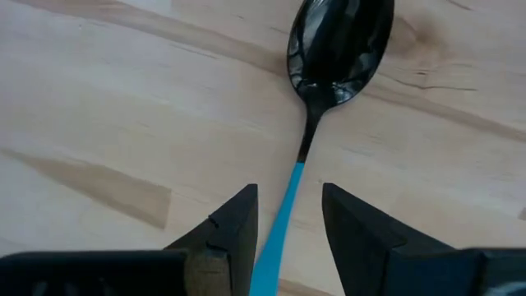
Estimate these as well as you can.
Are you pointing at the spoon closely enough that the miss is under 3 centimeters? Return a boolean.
False

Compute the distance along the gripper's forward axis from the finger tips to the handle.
4.0 centimeters

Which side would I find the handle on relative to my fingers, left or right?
Left

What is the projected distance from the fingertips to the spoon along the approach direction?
2.6 centimeters

